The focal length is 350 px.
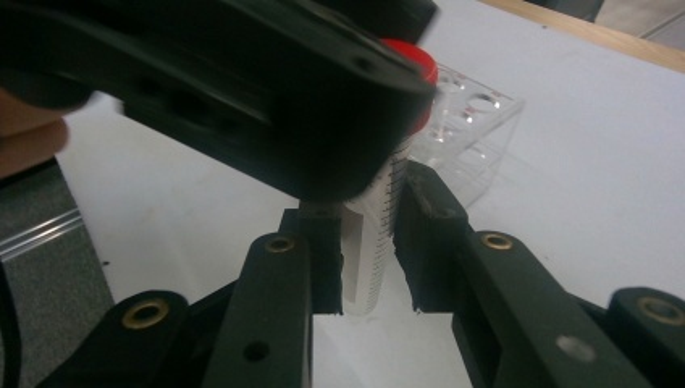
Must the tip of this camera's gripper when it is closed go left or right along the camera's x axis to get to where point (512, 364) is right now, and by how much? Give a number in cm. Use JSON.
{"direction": "right", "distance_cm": 1.7}

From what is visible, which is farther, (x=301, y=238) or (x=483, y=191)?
(x=483, y=191)

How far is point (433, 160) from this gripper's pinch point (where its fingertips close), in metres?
0.066

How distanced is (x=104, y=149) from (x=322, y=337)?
0.237 metres

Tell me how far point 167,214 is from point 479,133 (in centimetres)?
20.3

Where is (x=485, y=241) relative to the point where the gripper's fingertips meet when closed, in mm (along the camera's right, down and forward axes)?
(21, 4, -39)

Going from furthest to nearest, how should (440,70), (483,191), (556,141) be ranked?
(556,141) > (483,191) > (440,70)

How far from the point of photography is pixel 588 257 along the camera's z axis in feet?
0.682

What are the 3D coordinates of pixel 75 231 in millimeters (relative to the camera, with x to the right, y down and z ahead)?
(-831, 119, 1084)

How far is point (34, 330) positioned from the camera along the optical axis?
881 millimetres

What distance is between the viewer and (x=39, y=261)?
101.6cm

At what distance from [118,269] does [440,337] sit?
0.191 metres

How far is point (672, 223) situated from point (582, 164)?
64 millimetres

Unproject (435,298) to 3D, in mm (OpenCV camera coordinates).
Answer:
(22, 25, 83)

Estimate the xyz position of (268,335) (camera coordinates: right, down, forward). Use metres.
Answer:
(-0.011, 0.021, 0.051)

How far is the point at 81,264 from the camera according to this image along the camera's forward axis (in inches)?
39.64

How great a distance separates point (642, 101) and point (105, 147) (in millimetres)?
461

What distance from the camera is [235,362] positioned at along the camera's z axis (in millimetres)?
47

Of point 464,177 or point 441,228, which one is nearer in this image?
point 441,228

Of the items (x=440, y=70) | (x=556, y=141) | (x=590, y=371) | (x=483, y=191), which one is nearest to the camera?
(x=590, y=371)

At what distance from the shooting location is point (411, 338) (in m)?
0.180

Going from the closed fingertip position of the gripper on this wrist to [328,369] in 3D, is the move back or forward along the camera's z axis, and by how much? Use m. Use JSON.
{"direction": "forward", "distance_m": 0.059}

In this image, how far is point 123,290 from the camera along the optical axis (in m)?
0.203

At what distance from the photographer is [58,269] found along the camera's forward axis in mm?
998

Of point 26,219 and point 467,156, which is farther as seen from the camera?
point 26,219

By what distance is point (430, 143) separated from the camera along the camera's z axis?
17.4 centimetres
